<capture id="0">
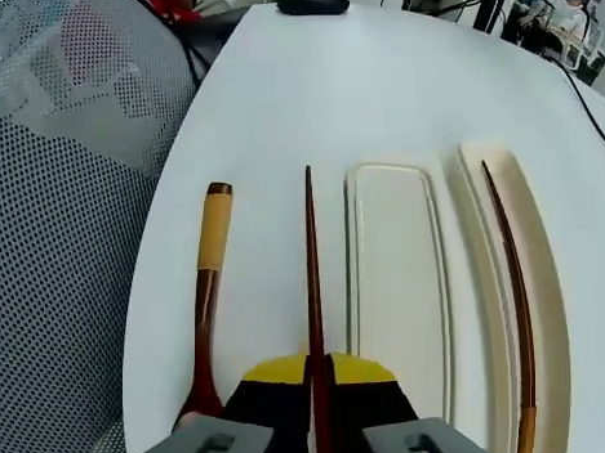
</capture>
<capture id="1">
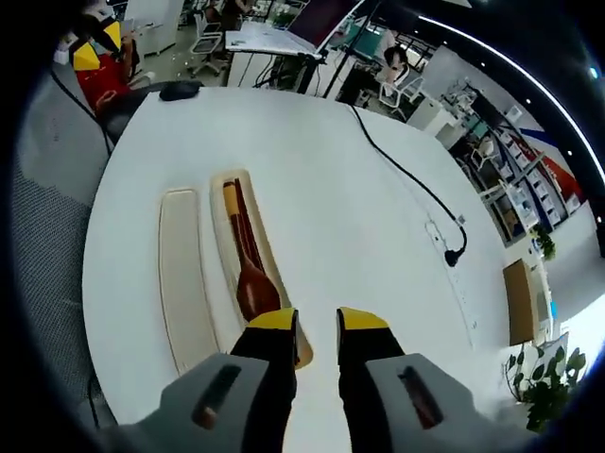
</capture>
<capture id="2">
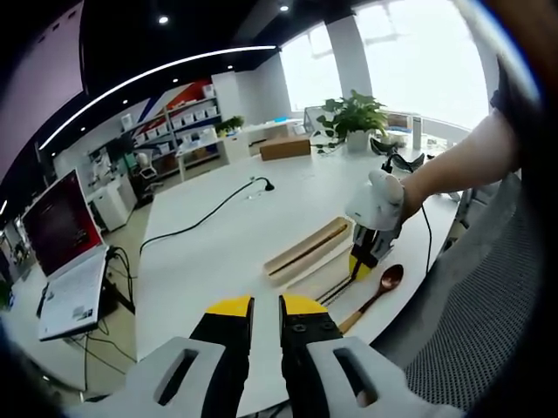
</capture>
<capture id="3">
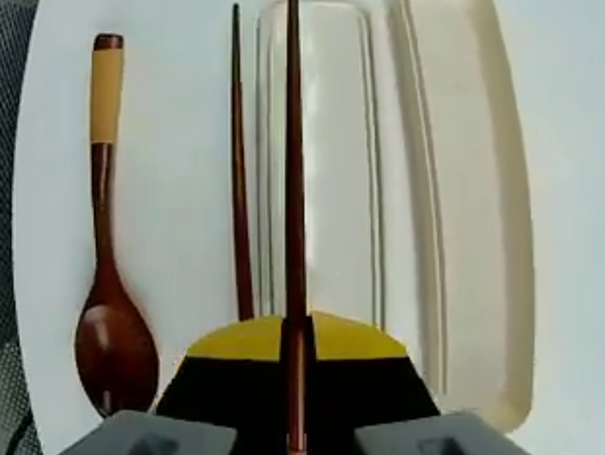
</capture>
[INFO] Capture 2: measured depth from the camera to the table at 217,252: 0.46 meters
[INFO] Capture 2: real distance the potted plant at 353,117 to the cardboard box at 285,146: 0.43 meters
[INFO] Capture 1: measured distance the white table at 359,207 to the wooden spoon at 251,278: 0.21 meters
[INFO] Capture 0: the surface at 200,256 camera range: 0.14 meters
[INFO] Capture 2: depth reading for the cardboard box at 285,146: 1.03 meters
